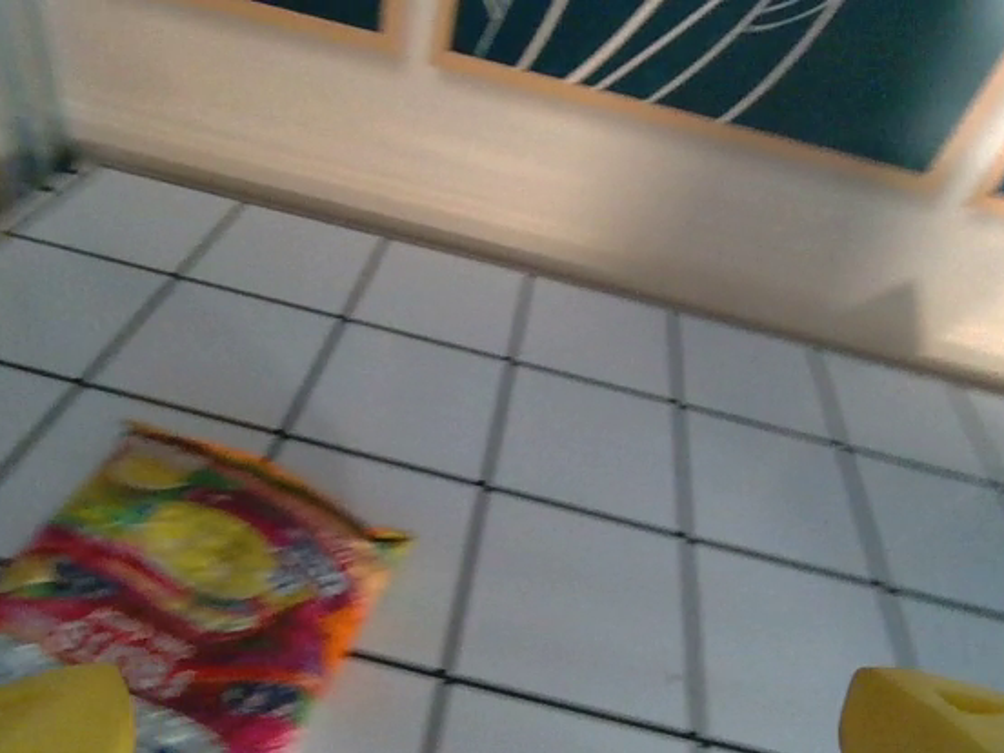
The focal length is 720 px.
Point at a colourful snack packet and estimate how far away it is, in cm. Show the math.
Position in the image: (171, 621)
Edge pixels: (0, 570), (302, 730)
Span in the image = √((302 − 0)² + (730 − 570)²) = 342 px
Real span ≈ 11.7 cm
Distance from the camera = focal length × real span / span in the image = 720 × 11.7 / 342 = 24.6 cm
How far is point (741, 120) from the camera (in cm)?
43.7
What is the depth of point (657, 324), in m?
0.47
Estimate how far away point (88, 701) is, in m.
0.08
